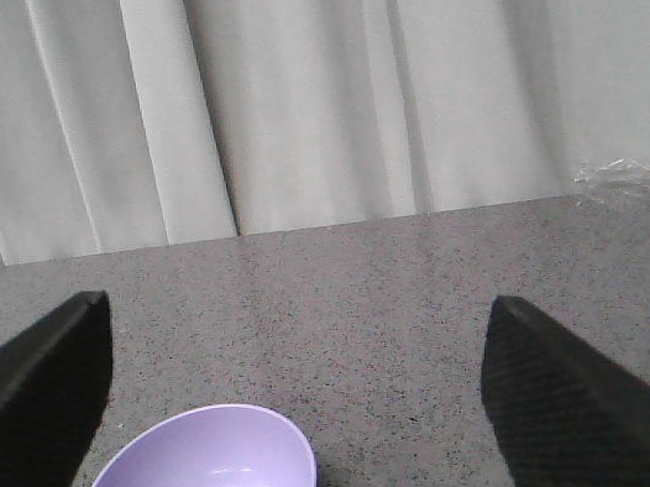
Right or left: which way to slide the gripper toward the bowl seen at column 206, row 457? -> left
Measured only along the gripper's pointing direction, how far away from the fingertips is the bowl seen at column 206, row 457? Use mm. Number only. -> 211
